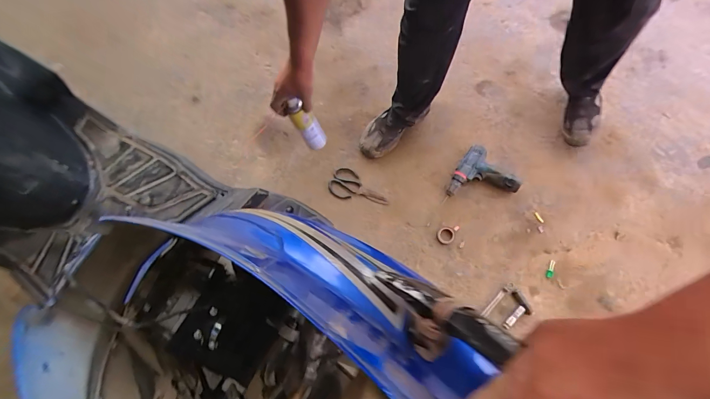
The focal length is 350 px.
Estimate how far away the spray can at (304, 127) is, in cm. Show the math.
Edges: (289, 99), (322, 148)
True size ≈ 14.5 cm
Apparent size = √((322 - 289)² + (148 - 99)²) = 59 px
Distance from the camera = focal length × true size / apparent size = 350 × 14.5 / 59 = 86.0 cm
